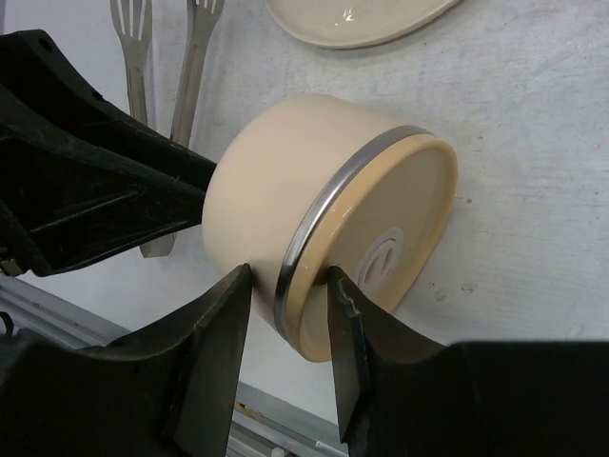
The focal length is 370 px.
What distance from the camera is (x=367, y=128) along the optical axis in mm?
140

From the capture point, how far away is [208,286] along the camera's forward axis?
325 mm

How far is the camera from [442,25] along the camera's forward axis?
21.6 cm

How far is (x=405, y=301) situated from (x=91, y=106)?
204 millimetres

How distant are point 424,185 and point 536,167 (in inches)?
2.76

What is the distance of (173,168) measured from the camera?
0.207 metres

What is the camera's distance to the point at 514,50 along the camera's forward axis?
0.640ft

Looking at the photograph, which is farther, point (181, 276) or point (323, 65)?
point (181, 276)

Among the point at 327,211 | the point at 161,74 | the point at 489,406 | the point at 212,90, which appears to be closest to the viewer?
the point at 489,406

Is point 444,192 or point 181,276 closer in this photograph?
point 444,192

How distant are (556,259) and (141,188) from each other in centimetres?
20.2

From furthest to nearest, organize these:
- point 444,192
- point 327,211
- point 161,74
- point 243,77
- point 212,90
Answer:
point 161,74 → point 212,90 → point 243,77 → point 444,192 → point 327,211

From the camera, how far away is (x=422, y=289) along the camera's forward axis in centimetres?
21.9

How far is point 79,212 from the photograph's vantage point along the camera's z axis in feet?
0.545

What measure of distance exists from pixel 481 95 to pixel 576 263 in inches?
3.92

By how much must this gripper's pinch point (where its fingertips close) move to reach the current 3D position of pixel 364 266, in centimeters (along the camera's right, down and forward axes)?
(3.2, -0.3, 1.3)

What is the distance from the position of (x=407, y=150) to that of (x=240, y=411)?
0.840 feet

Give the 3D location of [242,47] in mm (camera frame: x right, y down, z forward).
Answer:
(-52, -156, 309)

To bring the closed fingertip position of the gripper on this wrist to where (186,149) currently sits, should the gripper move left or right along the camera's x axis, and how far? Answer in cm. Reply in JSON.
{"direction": "left", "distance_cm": 5.9}

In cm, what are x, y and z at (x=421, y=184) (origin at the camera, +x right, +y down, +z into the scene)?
(5.0, -2.2, 16.0)

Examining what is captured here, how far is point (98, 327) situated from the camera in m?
0.433

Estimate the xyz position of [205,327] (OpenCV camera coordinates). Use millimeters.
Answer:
(-23, 21, 84)

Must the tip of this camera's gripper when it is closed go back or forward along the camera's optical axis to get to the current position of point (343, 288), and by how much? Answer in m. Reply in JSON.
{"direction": "back", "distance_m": 0.034}

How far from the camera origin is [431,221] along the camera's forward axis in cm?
19.5

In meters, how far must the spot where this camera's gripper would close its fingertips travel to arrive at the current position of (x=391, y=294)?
0.083

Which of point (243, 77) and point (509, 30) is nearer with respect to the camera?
point (509, 30)

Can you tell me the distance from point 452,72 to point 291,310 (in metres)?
0.169
